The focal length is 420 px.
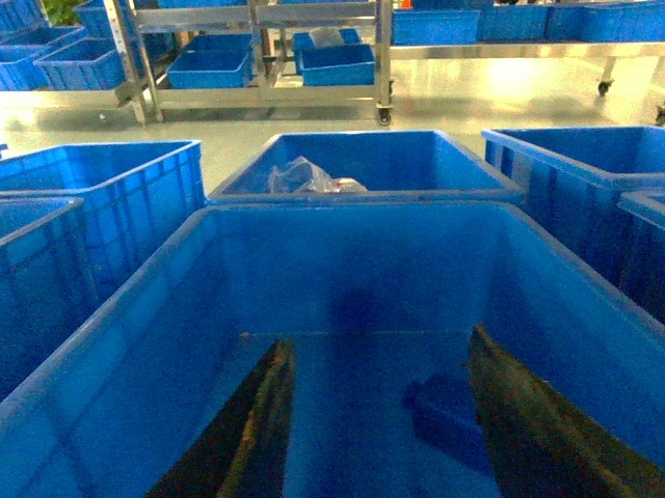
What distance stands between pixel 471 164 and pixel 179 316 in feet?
1.472

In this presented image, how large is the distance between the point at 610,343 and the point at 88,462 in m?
0.296

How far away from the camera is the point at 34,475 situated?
0.182 m

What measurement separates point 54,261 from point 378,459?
14.85 inches

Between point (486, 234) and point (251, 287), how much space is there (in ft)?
0.840

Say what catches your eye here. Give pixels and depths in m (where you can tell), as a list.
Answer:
- big blue bin [135, 311]: 0.272 m
- clear plastic bag [312, 178]

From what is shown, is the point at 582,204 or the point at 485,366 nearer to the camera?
the point at 485,366

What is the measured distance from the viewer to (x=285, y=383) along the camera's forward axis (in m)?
0.088

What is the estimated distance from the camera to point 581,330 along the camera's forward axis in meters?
0.274

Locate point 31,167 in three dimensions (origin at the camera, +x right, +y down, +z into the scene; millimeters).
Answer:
(-594, -176, 802)

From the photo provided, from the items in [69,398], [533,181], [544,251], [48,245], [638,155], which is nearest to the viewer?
[69,398]

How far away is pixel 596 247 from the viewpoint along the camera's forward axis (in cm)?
47.7

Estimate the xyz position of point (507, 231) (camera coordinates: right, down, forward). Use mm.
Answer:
(156, -26, 394)

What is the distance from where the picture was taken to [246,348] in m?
0.467

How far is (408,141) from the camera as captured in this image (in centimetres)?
85.6

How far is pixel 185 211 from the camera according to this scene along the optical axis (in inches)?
31.43

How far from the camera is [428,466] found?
329 mm

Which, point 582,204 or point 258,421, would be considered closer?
point 258,421
